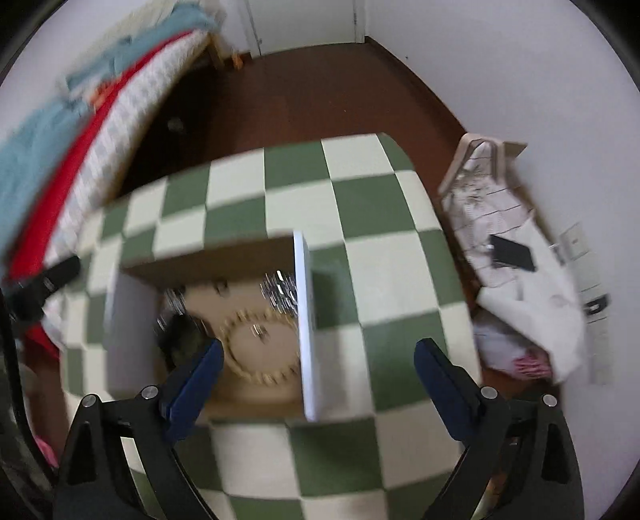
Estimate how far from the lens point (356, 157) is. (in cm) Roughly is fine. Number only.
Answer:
28
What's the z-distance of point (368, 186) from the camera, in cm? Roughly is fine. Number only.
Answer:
26
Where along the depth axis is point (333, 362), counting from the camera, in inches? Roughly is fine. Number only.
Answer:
8
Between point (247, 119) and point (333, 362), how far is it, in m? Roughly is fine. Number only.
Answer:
1.22
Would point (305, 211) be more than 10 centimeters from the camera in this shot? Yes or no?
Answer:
Yes.
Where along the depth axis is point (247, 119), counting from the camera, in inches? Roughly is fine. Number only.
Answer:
40
